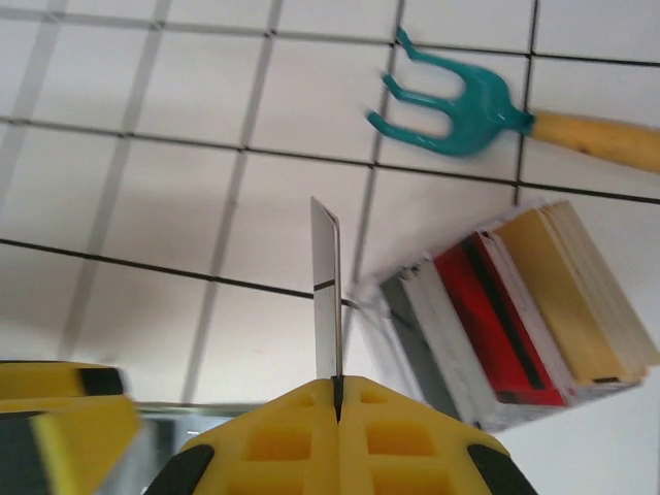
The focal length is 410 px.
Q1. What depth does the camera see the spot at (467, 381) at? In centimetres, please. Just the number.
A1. 20.7

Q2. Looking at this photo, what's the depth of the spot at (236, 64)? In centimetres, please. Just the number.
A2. 32.3

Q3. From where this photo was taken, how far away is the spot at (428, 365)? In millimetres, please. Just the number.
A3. 214

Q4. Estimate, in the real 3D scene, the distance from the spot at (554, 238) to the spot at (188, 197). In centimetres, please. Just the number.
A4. 24.5

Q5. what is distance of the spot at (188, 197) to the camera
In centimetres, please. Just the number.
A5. 30.7

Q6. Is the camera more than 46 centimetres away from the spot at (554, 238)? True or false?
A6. false

